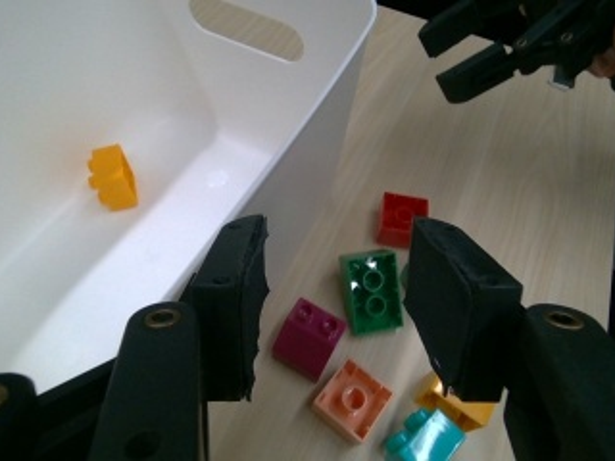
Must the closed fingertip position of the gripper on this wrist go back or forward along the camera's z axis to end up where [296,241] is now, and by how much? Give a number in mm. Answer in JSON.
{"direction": "forward", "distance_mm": 147}

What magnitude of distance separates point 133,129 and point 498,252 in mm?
291

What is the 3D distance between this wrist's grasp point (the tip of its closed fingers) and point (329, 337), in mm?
128

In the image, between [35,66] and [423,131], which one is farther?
[423,131]

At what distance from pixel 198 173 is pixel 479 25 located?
0.738 ft

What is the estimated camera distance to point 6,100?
23.3 centimetres

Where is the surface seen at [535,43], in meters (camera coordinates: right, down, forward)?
(0.123, -0.101, 0.225)

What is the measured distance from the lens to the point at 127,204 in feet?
0.96

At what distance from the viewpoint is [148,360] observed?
6.0 cm

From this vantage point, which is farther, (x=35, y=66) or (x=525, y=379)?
(x=35, y=66)

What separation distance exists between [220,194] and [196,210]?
0.068 ft

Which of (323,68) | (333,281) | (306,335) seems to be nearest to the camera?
(306,335)

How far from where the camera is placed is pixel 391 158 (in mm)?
347

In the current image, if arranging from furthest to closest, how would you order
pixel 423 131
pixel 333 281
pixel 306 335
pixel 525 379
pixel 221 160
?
pixel 423 131 > pixel 221 160 > pixel 333 281 > pixel 306 335 > pixel 525 379

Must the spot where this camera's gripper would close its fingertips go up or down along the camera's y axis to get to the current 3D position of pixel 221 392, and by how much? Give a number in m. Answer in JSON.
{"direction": "down", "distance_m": 0.023}

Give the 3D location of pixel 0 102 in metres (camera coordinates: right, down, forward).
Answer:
(-0.172, -0.072, 0.230)

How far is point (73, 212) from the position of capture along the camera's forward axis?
29.0 cm

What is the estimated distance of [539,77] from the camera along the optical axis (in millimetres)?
422

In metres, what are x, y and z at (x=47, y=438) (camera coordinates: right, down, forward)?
(-0.038, 0.030, 0.060)

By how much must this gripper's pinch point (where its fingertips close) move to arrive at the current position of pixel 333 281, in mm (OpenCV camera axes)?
(9, 27, 169)

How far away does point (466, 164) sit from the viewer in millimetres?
350

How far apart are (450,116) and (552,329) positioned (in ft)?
1.14

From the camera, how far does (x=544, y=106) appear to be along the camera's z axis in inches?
15.68

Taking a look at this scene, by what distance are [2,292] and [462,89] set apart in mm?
308

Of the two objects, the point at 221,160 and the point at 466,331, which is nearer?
the point at 466,331

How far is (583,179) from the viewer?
350 mm

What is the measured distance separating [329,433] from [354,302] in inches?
3.02
